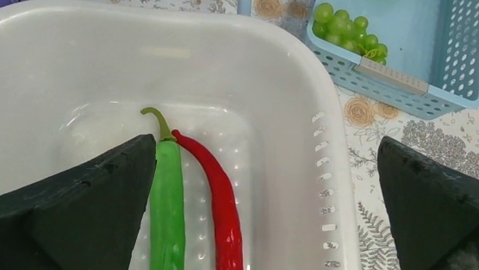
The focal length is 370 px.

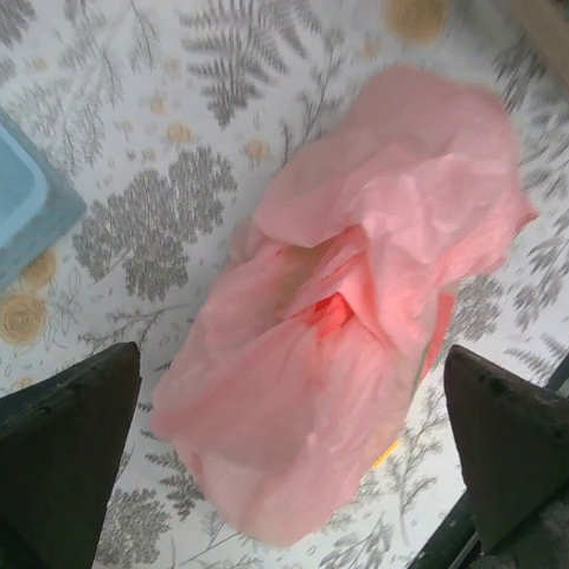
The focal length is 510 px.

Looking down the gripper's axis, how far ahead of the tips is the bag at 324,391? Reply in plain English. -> 3.2 cm from the fingertips.
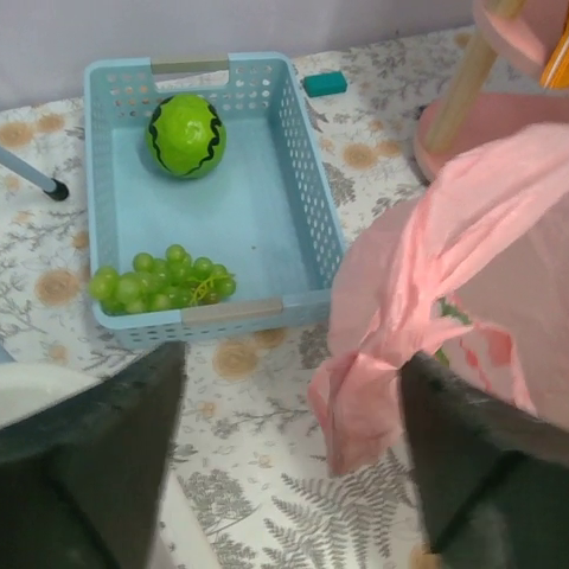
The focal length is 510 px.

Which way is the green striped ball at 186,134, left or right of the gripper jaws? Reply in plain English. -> The answer is left.
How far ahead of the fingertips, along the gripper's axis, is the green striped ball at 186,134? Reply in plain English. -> I'd say 35.0 cm.
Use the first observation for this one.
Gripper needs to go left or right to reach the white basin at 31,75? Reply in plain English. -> Going by the photo, left.
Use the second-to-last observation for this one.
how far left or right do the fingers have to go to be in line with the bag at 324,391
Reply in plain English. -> I'd say 1.5 cm to the right.
